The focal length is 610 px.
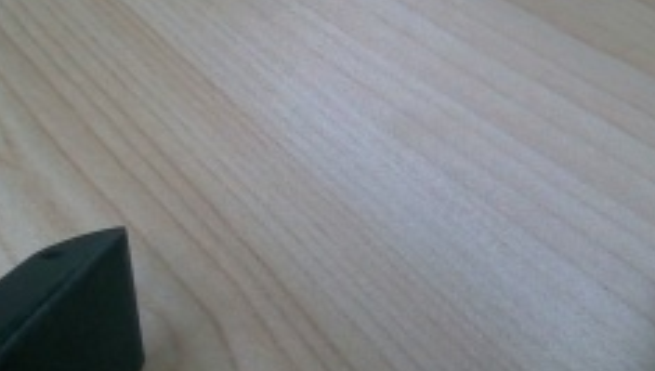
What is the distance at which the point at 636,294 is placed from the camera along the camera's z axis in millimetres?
125

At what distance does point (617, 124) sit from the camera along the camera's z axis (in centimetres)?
14.4

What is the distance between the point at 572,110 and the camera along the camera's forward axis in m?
0.15

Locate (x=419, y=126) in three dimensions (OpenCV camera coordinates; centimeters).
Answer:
(2.3, -1.4, 14.7)

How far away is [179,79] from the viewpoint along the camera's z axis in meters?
0.16

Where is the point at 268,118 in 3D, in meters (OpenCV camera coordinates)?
(-0.014, -0.016, 0.151)

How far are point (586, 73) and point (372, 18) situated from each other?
2.28 inches

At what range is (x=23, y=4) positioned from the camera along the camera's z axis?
0.568 ft

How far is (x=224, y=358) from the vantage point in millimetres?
125

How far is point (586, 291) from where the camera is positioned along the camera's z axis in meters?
0.13

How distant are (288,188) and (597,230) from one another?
71 millimetres

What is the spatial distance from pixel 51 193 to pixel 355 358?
8.0cm

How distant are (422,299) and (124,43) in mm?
103

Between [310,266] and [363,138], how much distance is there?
0.04 meters

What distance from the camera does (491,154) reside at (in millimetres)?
142

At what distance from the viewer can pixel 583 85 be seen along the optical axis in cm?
15.0

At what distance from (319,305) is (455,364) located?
0.03m

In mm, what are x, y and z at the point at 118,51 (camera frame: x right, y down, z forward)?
(-54, -35, 163)
